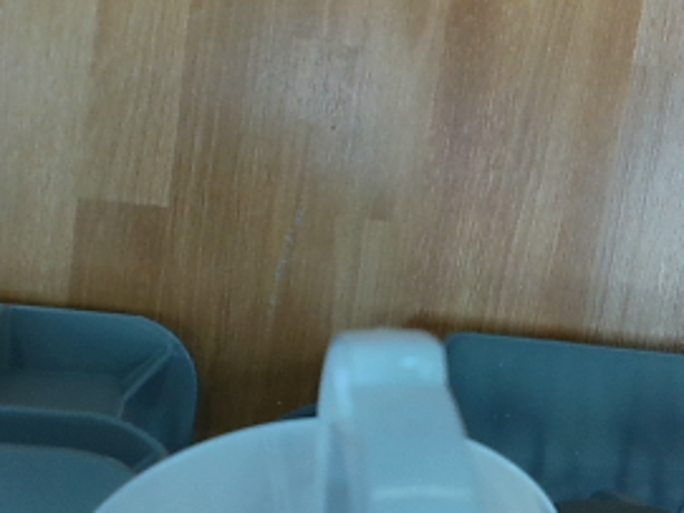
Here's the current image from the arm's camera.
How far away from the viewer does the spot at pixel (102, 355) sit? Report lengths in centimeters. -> ~23.5 centimeters
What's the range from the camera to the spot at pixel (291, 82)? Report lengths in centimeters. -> ~24.7 centimeters
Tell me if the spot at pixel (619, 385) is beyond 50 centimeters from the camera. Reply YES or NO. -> NO
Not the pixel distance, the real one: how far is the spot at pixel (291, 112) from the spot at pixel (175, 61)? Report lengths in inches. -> ~1.5 inches
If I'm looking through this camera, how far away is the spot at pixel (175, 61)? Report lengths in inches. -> ~9.4 inches
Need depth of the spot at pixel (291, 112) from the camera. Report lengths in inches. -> ~9.8 inches
